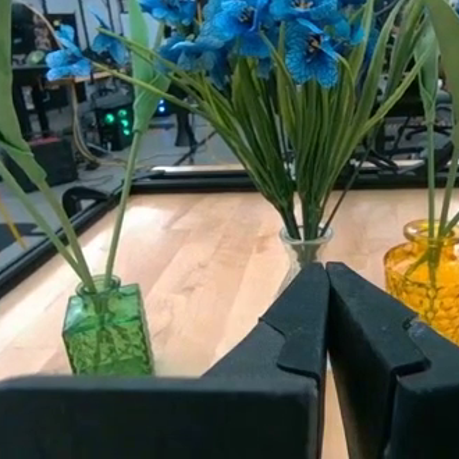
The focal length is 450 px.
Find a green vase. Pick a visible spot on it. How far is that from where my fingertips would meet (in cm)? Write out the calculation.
Where the fingertips would meet: pixel (324, 292), depth ~ 11.0 cm
Green vase: pixel (109, 326), depth ~ 29.9 cm
Forward = object depth - fingertip depth = 29.9 - 11.0 = 18.9 cm
Right of the fingertips ~ -12.6 cm
Down from the fingertips ~ 5.6 cm
Distance = sqrt(forward**2 + right**2 + down**2) = sqrt(18.9**2 + (-12.6)**2 + 5.6**2) = 23.4 cm
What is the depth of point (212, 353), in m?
0.37
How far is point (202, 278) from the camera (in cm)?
49.3
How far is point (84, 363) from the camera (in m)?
0.30
